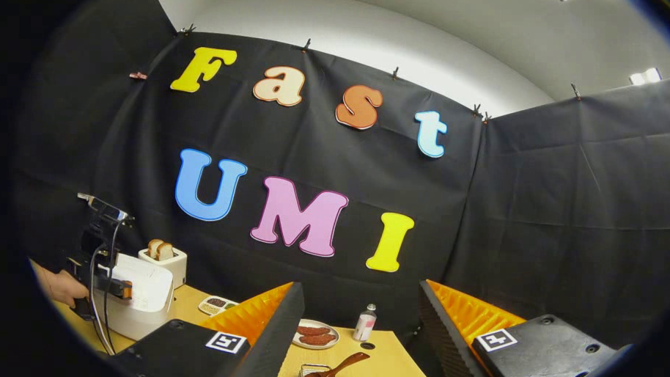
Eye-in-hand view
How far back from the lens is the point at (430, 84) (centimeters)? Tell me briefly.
About 133.8 cm from the camera.
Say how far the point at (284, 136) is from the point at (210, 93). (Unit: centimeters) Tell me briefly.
Just about 47.0 cm.
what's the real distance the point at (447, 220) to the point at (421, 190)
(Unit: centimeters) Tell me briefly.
Best guess: 22.4 cm.
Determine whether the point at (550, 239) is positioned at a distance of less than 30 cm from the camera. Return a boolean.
False
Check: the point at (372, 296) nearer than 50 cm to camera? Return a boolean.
False
